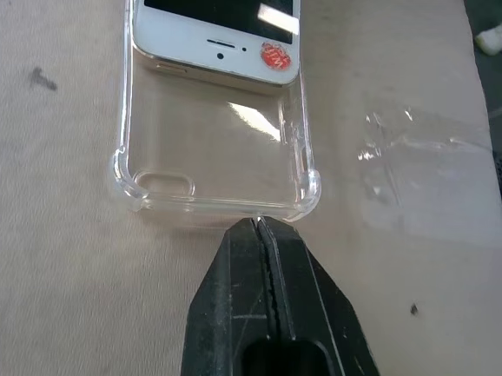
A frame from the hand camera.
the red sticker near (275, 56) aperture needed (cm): 1.2
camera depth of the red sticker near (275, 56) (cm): 12.2
